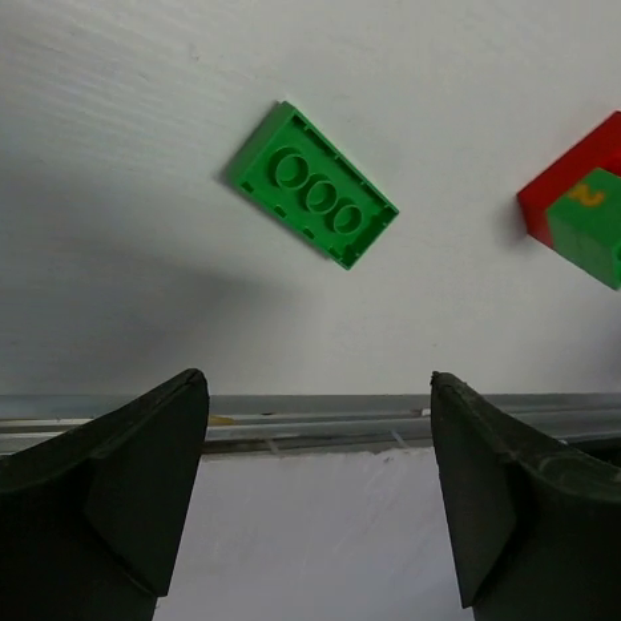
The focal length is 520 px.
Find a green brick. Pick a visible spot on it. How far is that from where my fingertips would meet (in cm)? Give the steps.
Where the fingertips would meet: pixel (316, 382), depth ~ 14.9 cm
Green brick: pixel (287, 169), depth ~ 18.1 cm
Forward = object depth - fingertip depth = 18.1 - 14.9 = 3.2 cm
Right of the fingertips ~ -1.1 cm
Down from the fingertips ~ -7.0 cm
Straight-line distance = sqrt(forward**2 + right**2 + down**2) = sqrt(3.2**2 + (-1.1)**2 + (-7.0)**2) = 7.8 cm
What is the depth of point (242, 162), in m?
0.175
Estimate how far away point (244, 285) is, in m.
0.211
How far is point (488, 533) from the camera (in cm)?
9.4
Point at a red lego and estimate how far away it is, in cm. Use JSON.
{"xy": [619, 145], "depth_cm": 23.9}
